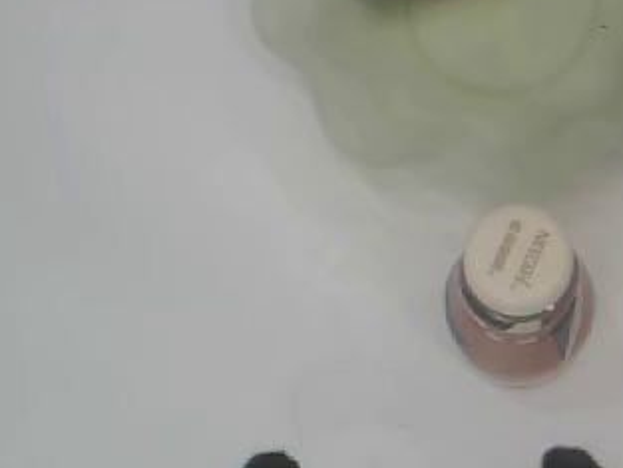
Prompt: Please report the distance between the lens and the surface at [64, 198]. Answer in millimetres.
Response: 498

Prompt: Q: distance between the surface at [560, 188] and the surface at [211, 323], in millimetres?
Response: 175

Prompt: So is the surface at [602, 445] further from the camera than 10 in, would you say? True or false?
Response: True

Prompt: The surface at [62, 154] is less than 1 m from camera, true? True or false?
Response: True

